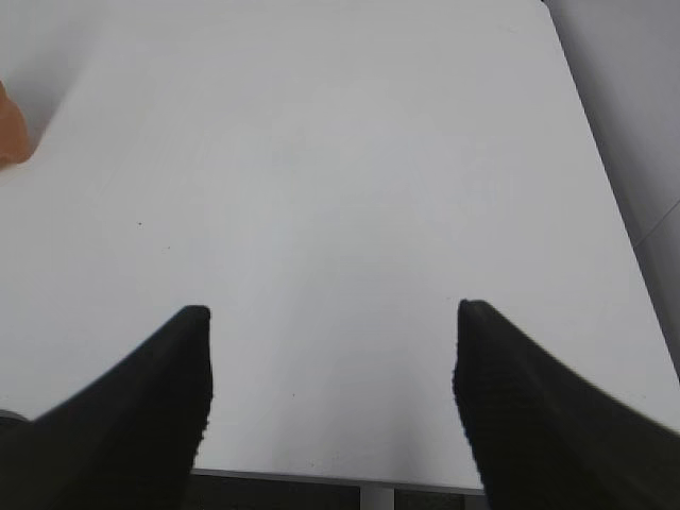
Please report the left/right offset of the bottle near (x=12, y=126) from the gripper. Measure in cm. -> 24.7 centimetres to the left.
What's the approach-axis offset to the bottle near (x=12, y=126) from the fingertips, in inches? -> Approximately 12.4 inches.
